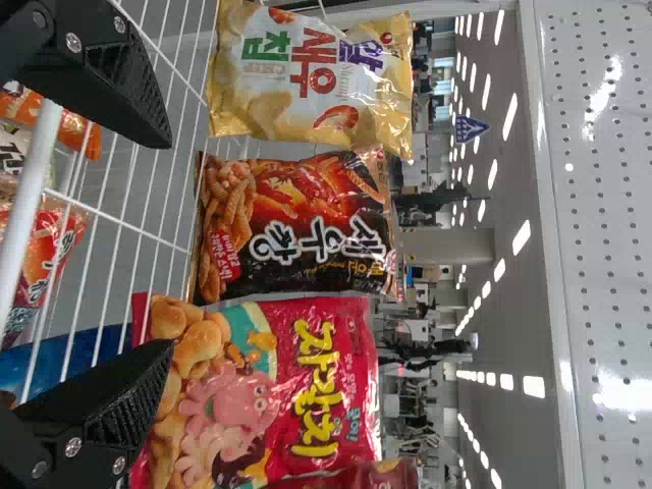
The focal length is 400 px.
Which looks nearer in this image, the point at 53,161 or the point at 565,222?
the point at 565,222

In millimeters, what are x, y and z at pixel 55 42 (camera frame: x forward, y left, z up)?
(102, 70, 51)

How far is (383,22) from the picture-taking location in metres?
0.481

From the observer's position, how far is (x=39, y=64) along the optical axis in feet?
0.357

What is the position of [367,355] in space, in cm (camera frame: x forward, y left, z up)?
(40.0, -3.7, -11.3)

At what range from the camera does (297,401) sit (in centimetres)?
35.3

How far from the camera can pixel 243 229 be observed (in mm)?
392

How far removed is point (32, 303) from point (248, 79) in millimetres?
348

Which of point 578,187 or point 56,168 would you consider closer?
point 578,187

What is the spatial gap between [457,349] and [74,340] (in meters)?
4.178

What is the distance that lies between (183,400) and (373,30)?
0.444 m

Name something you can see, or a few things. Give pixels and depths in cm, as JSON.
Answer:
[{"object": "spicy shrimp crackers", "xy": [295, 227], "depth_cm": 39.4}]

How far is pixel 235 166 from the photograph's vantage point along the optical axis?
16.53 inches

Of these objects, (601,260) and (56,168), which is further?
(56,168)

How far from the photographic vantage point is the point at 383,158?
1.449 ft

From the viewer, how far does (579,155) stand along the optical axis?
16.47 inches

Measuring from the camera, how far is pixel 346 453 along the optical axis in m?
0.358

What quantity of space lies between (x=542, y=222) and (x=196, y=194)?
1.170 feet
